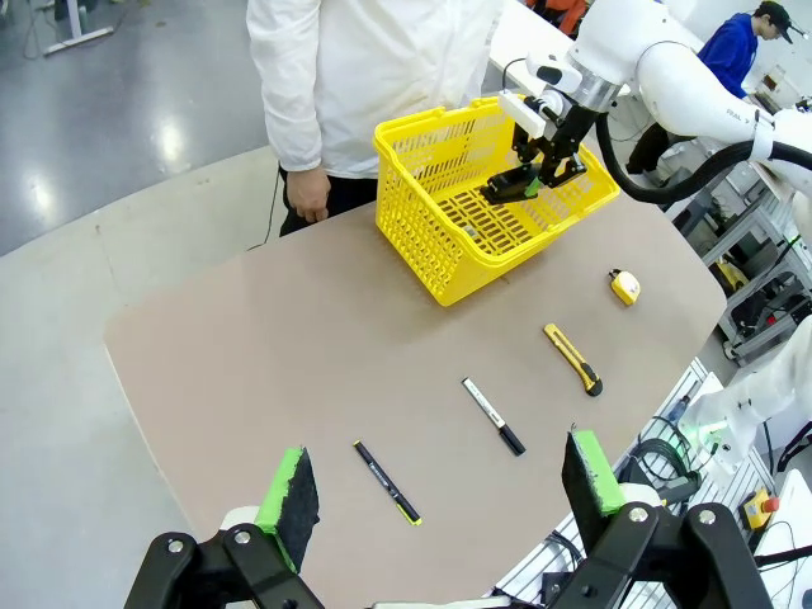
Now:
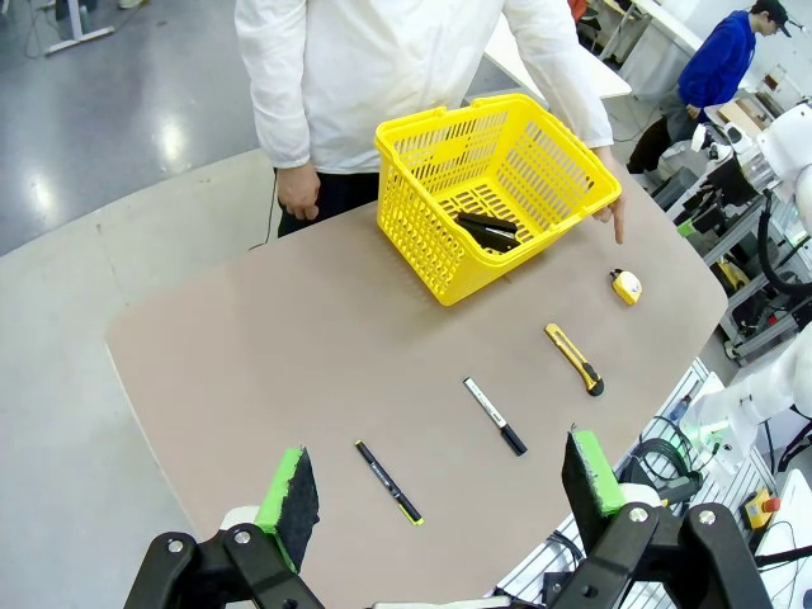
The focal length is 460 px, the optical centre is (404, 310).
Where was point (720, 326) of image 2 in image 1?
[718, 327]
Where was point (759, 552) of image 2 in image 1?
[758, 552]
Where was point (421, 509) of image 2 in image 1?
[420, 510]
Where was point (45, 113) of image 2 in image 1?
[44, 114]
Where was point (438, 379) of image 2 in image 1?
[437, 380]
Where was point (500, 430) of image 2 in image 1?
[499, 431]
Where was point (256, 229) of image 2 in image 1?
[257, 229]
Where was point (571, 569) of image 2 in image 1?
[570, 569]
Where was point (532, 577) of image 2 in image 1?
[531, 578]
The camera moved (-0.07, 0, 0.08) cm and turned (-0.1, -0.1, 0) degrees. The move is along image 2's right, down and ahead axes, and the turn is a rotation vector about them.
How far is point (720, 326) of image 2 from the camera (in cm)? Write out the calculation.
Match in image 1: (718, 327)
Lens distortion: too large to triangulate
Estimated depth ≈ 224.7 cm
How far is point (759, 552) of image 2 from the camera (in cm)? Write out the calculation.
Match in image 1: (758, 552)
Lens distortion: too large to triangulate
Estimated depth ≈ 73.9 cm
